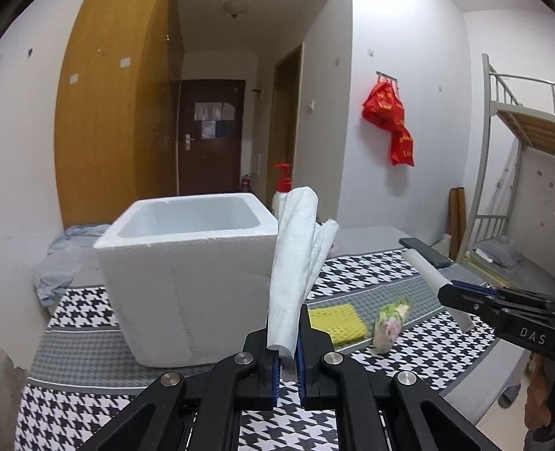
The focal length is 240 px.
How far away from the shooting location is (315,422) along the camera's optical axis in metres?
0.173

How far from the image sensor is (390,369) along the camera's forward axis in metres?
0.234

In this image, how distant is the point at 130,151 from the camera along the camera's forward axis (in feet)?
3.683

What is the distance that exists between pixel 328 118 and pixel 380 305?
1.535m

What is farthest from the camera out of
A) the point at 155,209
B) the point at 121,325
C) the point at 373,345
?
the point at 155,209

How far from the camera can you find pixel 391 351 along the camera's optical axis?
26.2cm

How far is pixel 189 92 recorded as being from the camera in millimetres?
3174

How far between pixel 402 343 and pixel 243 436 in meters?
0.244

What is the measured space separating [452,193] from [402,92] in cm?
116.2

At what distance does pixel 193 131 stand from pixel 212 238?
149.29 inches

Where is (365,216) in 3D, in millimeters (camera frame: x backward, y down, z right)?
(-1645, -77, 636)

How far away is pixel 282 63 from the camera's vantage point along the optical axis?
2.297 m

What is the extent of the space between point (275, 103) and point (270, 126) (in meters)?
0.313

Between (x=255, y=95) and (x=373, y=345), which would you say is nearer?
(x=373, y=345)

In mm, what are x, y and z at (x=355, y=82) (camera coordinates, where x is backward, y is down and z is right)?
(-1278, -935, 482)

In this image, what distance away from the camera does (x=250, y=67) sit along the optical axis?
10.844 ft

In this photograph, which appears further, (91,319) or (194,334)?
(91,319)

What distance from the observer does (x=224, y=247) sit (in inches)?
7.70

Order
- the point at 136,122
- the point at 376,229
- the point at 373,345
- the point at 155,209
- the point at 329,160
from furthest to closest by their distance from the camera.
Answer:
the point at 329,160, the point at 136,122, the point at 376,229, the point at 155,209, the point at 373,345

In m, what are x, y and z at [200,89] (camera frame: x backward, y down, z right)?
(-3.214, -2.180, -1.219)

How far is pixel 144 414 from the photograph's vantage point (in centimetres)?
4.6

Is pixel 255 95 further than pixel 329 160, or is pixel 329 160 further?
pixel 255 95

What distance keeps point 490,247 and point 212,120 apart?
12.652ft
